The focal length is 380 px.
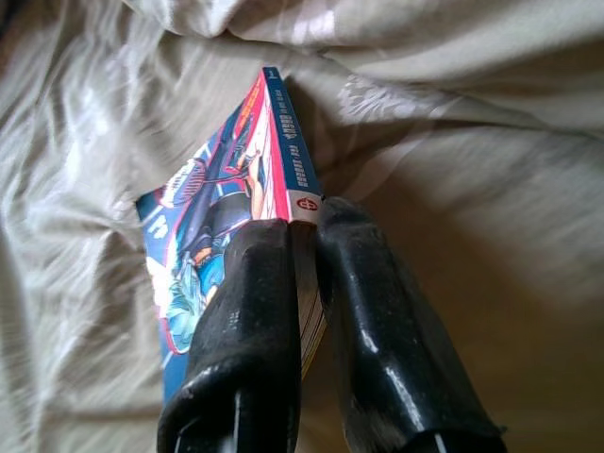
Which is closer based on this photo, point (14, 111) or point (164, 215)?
point (164, 215)

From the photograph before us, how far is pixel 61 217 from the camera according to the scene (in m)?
0.380

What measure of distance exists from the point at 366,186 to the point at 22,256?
40.2 cm

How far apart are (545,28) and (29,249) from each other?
472 mm

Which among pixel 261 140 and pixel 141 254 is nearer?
pixel 261 140

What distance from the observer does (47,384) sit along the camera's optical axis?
0.284 meters

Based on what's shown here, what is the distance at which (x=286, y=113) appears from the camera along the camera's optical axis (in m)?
0.181

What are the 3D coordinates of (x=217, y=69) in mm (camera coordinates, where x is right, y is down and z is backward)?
(-67, -127, -309)

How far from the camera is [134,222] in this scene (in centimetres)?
29.3

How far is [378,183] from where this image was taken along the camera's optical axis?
18.6 centimetres

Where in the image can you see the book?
[227,227]

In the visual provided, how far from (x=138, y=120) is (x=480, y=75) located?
32.0 centimetres

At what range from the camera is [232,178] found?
211 mm

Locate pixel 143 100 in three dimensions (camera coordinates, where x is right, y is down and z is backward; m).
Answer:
(-0.151, -0.120, -0.366)

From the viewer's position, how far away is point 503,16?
0.359 ft

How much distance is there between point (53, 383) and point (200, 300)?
16.9 cm

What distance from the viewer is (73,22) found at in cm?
54.0

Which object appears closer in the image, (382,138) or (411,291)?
(411,291)
